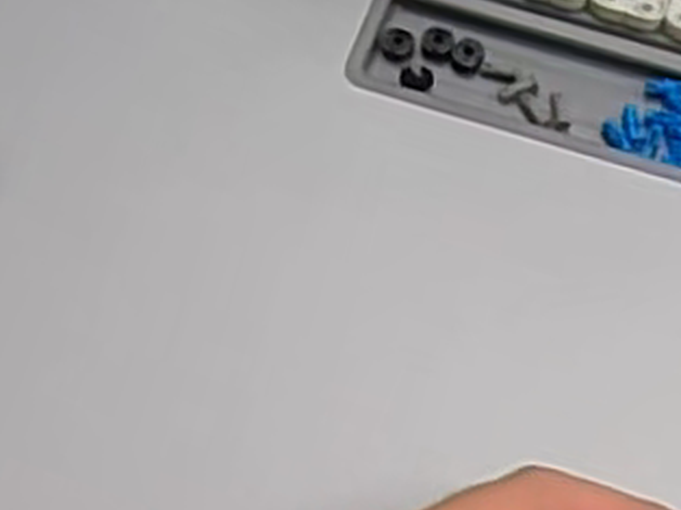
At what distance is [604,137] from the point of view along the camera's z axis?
1.263ft

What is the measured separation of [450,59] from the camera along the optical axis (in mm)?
397

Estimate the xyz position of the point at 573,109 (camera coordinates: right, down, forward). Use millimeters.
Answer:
(73, -45, 389)

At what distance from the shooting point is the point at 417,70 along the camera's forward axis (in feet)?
1.29

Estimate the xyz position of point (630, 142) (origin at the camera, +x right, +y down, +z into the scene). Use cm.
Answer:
(8.9, -3.5, 38.3)

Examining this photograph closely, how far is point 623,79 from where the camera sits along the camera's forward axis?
0.39 metres

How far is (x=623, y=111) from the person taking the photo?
38.6 centimetres

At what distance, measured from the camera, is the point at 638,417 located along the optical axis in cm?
36.1

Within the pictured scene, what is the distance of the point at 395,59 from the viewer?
1.305ft

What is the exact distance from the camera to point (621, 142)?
0.38 m

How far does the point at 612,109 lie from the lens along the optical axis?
0.39 m
